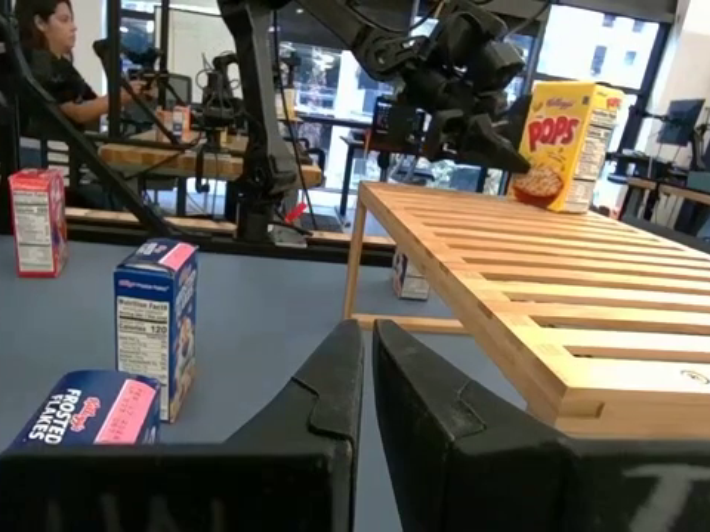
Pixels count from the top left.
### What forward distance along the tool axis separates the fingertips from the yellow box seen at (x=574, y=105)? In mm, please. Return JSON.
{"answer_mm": 374}

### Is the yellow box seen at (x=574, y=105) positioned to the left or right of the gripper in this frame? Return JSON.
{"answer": "right"}

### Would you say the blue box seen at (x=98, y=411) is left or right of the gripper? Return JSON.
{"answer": "left"}

